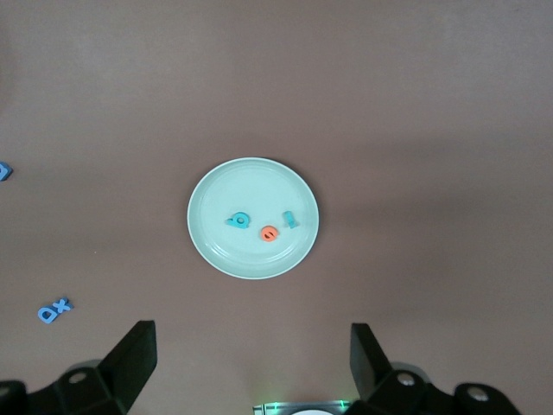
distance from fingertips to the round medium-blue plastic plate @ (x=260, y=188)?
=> About 0.357 m
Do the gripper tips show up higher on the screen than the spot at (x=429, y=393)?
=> Yes
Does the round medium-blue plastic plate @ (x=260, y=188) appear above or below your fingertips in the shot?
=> Above
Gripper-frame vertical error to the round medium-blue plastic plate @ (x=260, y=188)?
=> 0.051 m up
